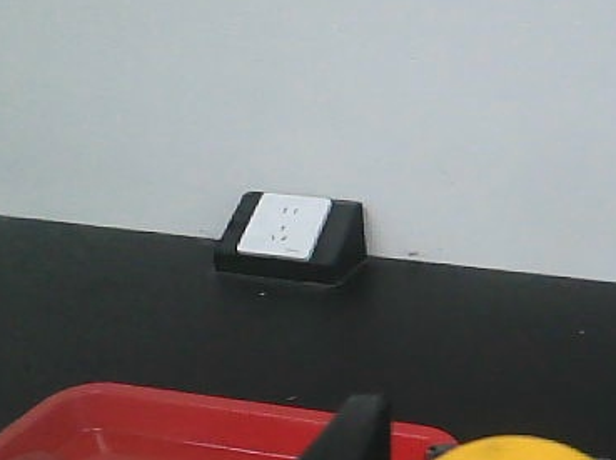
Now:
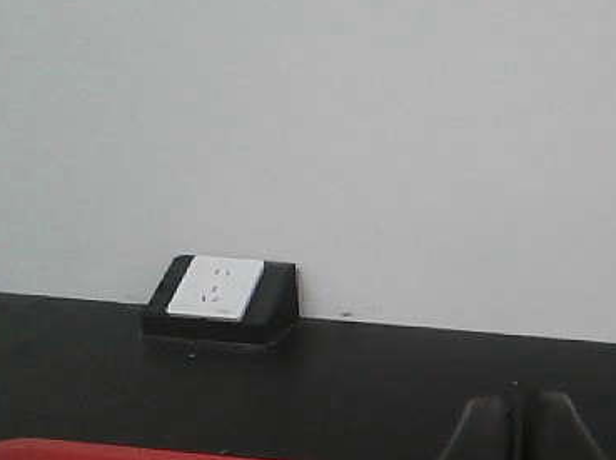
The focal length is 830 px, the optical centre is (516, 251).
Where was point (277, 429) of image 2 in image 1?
[345, 375]
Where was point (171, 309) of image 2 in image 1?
[241, 247]
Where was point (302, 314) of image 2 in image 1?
[370, 252]
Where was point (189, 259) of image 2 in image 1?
[258, 196]
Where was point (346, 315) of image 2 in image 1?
[413, 255]
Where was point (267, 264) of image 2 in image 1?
[334, 202]
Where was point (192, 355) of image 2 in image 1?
[263, 294]
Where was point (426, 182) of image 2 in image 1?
[493, 121]
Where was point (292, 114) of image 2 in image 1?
[357, 49]
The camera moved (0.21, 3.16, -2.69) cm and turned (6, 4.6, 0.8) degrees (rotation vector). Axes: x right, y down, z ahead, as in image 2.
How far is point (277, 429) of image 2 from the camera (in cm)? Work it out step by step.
In image 1: (345, 375)
Lens distortion: small
Without the rotation = (345, 375) rotated by (-6, -4.6, -0.8) degrees = (272, 472)
Disparity in y = 472 - 429 = 43 px
Pixels from centre = 472 - 251 = 221 px
Depth = (focal length * move down - pixels from centre * move ahead) / disparity = (830 * 3.16 - 221 * (-2.69)) / 43 = (2622.8 - (-594.49)) / 43 = 3217.29 / 43 = 74.8 cm
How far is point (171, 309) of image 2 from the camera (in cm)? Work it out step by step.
In image 1: (241, 247)
Lens distortion: small
Without the rotation = (241, 247) rotated by (-6, -4.6, -0.8) degrees = (164, 340)
Disparity in y = 340 - 309 = 31 px
Pixels from centre = 340 - 251 = 89 px
Depth = (focal length * move down - pixels from centre * move ahead) / disparity = (830 * 3.16 - 89 * (-2.69)) / 31 = (2622.8 - (-239.41)) / 31 = 2862.21 / 31 = 92.3 cm
